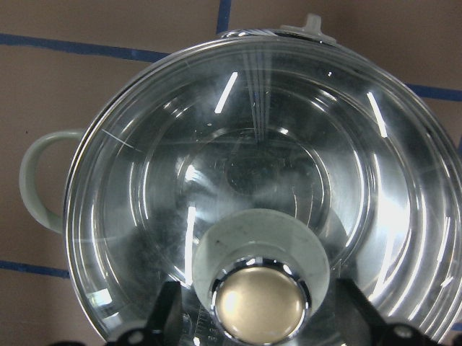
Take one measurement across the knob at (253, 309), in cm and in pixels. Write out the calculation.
Real span ≈ 3.7 cm
Edges: (227, 331), (291, 279)
Span in pixels = √((291 − 227)² + (331 − 279)²) = 82 px
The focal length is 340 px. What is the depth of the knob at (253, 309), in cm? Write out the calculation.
Depth = focal length × real span / span in pixels = 340 × 3.7 / 82 = 15.3 cm
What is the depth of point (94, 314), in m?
0.202
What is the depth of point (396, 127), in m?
0.179
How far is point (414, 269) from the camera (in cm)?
19.7
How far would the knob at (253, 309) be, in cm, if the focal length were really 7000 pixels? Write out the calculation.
Depth = focal length × real span / span in pixels = 7000 × 3.7 / 82 = 315.9 cm
